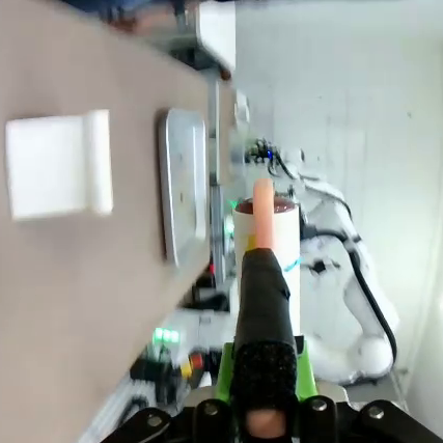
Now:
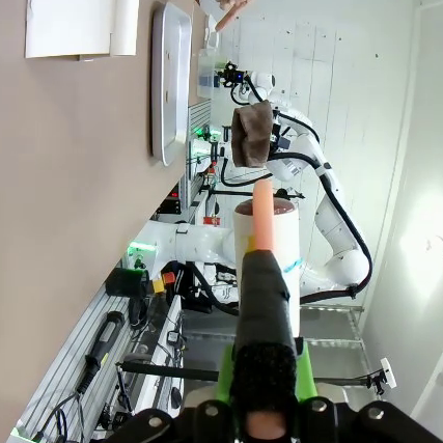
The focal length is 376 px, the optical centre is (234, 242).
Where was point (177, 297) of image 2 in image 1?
[207, 373]
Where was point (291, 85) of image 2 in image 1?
[326, 151]
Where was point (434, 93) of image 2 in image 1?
out of view
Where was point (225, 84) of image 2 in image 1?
[256, 160]
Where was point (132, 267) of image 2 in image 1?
[157, 355]
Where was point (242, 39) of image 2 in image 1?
[275, 110]
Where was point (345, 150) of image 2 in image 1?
[384, 214]
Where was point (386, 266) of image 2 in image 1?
[429, 330]
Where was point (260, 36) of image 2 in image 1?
[293, 104]
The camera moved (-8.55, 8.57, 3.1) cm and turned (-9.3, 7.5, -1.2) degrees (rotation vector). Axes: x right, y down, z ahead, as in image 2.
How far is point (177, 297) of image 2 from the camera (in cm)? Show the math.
Match in image 1: (207, 373)
Lens distortion: too large to triangulate
Depth by eye ≈ 143.5 cm
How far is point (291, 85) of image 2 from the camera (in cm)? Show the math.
Match in image 1: (326, 151)
Lens distortion: too large to triangulate
Depth by eye ≈ 353.2 cm
